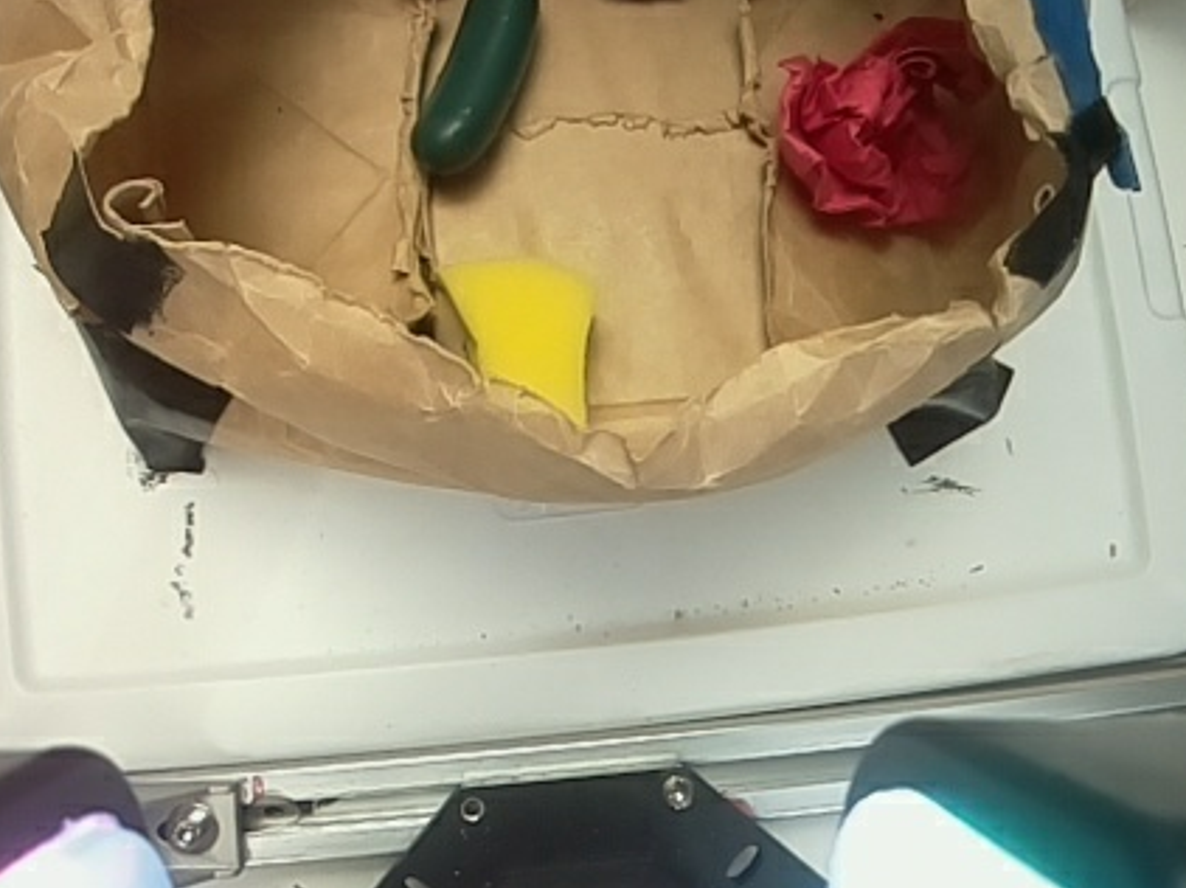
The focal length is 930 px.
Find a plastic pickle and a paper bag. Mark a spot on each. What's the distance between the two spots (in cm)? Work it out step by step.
Plastic pickle: at (473, 71), depth ~ 27.2 cm
Paper bag: at (316, 358), depth ~ 16.6 cm
Gap in the image plane ~ 10.3 cm
Depth gap = 27.2 - 16.6 = 10.6 cm
Straight-line distance = sqrt(gap in the image plane**2 + depth gap**2) = sqrt(10.3**2 + 10.6**2) = 14.8 cm
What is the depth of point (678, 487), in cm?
16.3
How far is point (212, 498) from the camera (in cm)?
29.0
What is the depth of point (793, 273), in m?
0.275
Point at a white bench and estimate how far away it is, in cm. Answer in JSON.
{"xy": [538, 591], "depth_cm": 28.3}
